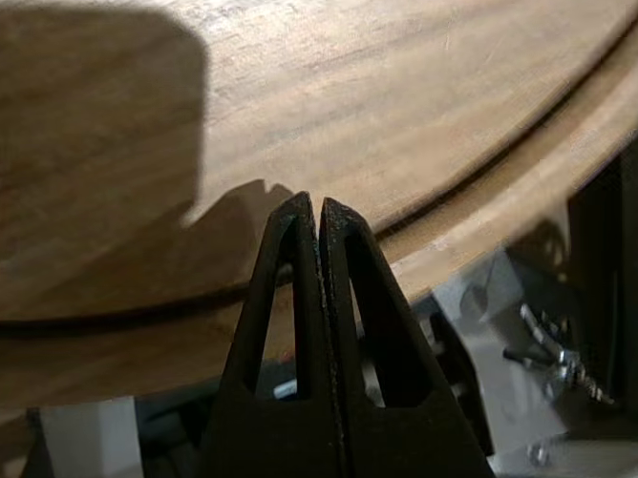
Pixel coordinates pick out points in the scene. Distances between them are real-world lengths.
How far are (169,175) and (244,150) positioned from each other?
18 mm

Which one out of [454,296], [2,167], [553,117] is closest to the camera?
[2,167]

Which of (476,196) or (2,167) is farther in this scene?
(476,196)

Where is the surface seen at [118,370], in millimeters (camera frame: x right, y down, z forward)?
(-51, 34, 156)

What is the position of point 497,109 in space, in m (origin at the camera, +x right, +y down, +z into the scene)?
(0.044, -0.032, 0.158)

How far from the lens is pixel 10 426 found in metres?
0.798

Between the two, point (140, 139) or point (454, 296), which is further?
point (454, 296)

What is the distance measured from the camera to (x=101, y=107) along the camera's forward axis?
131 millimetres

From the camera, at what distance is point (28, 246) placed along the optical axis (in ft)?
0.456

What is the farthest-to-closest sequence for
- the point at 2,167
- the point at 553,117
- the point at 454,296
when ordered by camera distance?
the point at 454,296 → the point at 553,117 → the point at 2,167

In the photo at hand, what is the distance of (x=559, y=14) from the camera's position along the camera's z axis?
0.152m

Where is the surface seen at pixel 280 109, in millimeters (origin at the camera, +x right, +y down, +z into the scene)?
(-9, -30, 142)

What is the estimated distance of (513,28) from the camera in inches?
5.92

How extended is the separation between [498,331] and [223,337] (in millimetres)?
487

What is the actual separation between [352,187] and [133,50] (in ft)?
0.200

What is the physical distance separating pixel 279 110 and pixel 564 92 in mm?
73

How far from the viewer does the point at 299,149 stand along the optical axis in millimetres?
148

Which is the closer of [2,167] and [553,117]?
[2,167]

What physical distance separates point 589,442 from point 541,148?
28.1 centimetres

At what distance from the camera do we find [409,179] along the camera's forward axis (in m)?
0.159

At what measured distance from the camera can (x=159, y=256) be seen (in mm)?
151

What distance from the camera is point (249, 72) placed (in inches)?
5.41
